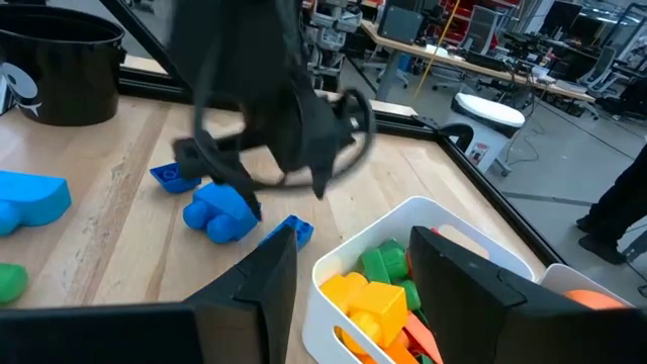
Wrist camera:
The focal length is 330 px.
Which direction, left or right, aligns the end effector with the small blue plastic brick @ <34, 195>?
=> Left.
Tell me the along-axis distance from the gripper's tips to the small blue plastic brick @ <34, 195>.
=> 6.8 inches.
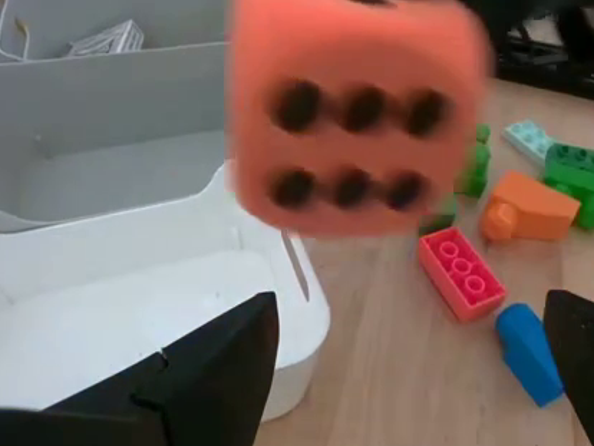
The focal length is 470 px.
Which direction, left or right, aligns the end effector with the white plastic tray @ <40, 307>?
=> Left.
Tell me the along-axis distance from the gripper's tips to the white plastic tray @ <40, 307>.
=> 5.7 inches.
